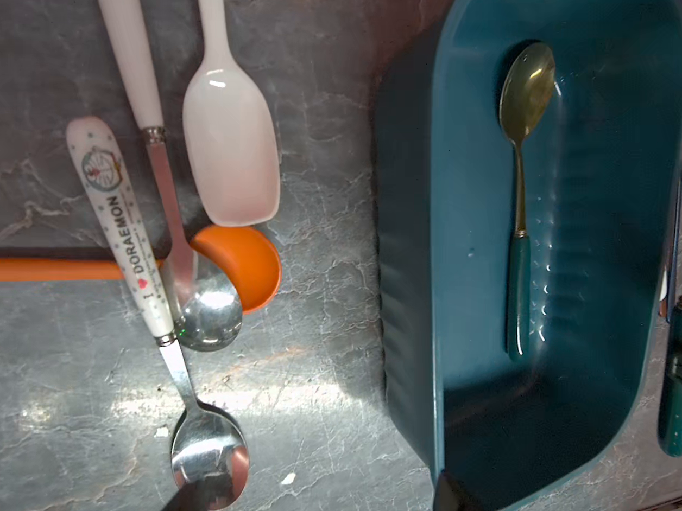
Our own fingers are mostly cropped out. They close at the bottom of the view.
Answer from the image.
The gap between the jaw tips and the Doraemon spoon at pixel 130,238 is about 11 cm.
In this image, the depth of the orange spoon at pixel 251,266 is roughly 17 cm.
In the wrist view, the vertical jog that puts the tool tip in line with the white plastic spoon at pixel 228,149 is 7 cm up.
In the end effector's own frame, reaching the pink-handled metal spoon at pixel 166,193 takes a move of 6 cm left, 5 cm up and 9 cm forward.
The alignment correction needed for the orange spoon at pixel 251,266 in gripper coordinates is 3 cm left and 2 cm up.
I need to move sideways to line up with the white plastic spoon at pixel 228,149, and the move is 4 cm left.
